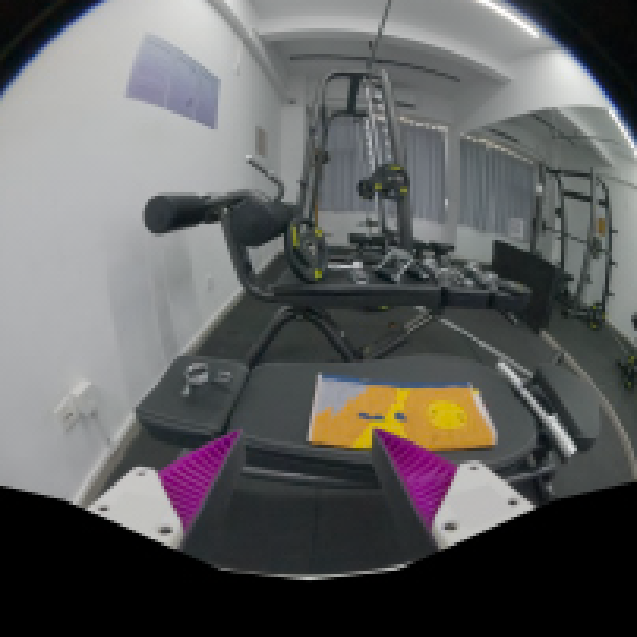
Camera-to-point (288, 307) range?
120 cm
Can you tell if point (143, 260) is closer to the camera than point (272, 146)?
yep
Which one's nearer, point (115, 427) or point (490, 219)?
point (115, 427)
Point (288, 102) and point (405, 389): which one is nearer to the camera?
point (405, 389)
